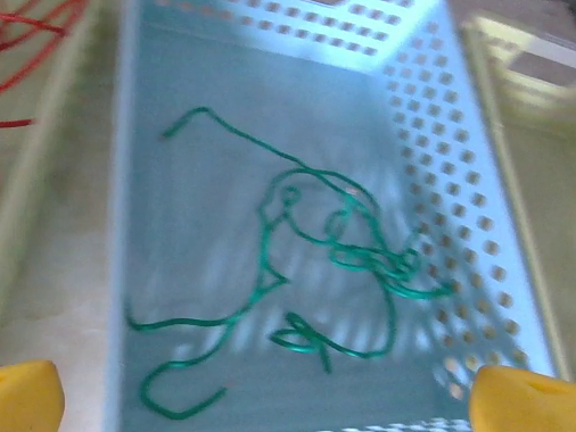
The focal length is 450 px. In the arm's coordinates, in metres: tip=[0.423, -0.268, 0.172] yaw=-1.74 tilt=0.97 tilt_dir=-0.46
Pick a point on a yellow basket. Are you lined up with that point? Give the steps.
Yellow basket: at (557, 97)
Spot straight below the gripper: (147, 416)
Gap right in the image ≈ 0.315 m
Gap up in the image ≈ 0.265 m
Image right, in the arm's axes = (cos(yaw), sin(yaw)) = (cos(-1.74), sin(-1.74)) = (-0.168, -0.986)
Image up, in the arm's axes = (-sin(yaw), cos(yaw)) = (0.986, -0.168)
Move = gap right * image right + gap up * image up = 0.315 * (-0.168, -0.986) + 0.265 * (0.986, -0.168) = (0.208, -0.355) m
Target = tip + move = (0.423, -0.268) + (0.208, -0.355) = (0.631, -0.623) m
Distance to move = sqrt(0.208^2 + (-0.355)^2) = 0.411 m
Lined up (within 0.02 m)? 0.411 >= 0.02, so no
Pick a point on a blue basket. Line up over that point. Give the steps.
Blue basket: at (323, 51)
Spot straight below the gripper: (147, 416)
Gap right in the image ≈ 0.100 m
Gap up in the image ≈ 0.263 m
Image right, in the arm's axes = (cos(yaw), sin(yaw)) = (cos(-1.74), sin(-1.74)) = (-0.168, -0.986)
Image up, in the arm's axes = (-sin(yaw), cos(yaw)) = (0.986, -0.168)
Move = gap right * image right + gap up * image up = 0.100 * (-0.168, -0.986) + 0.263 * (0.986, -0.168) = (0.243, -0.143) m
Target = tip + move = (0.423, -0.268) + (0.243, -0.143) = (0.666, -0.411) m
Distance to move = sqrt(0.243^2 + (-0.143)^2) = 0.282 m
Lined up to begin with (within 0.02 m)? 0.282 >= 0.02, so no
